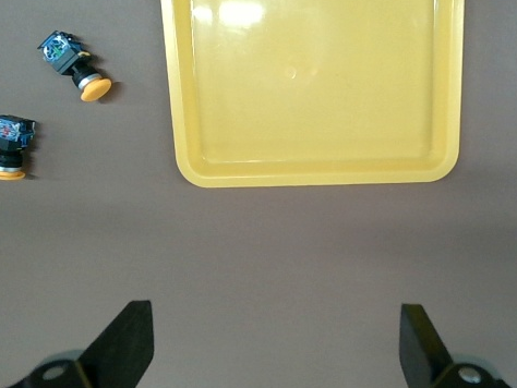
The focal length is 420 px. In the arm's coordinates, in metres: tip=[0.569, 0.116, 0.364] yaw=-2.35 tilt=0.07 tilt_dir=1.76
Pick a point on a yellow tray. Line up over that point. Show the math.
Yellow tray: pixel (316, 57)
Spot straight below the gripper: (307, 156)
Gap right in the image ≈ 0.012 m
Gap up in the image ≈ 0.122 m
Image right, in the arm's axes = (cos(yaw), sin(yaw)) = (cos(-2.35), sin(-2.35)) = (-0.703, -0.711)
Image up, in the arm's axes = (-sin(yaw), cos(yaw)) = (0.711, -0.703)
Move = gap right × image right + gap up × image up = 0.012 × (-0.703, -0.711) + 0.122 × (0.711, -0.703) = (0.078, -0.094) m
Goal = tip + move = (0.569, 0.116) + (0.078, -0.094) = (0.647, 0.022) m
Length of the move = √(0.078² + (-0.094)²) = 0.122 m
Lined up to begin with (within 0.02 m)? 0.122 ≥ 0.02, so no
